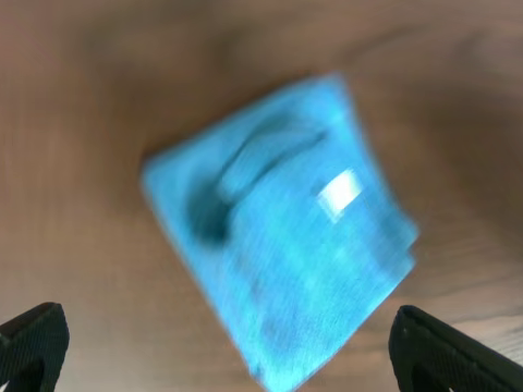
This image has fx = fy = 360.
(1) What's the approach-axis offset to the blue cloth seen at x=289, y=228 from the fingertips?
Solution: Roughly 14.2 cm.
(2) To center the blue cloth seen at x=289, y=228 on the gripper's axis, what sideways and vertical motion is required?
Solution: 4.5 cm to the right, then 5.6 cm down.
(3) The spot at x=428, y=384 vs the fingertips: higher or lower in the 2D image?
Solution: Lower.
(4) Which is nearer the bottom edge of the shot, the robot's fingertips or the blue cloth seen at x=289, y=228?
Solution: The robot's fingertips.
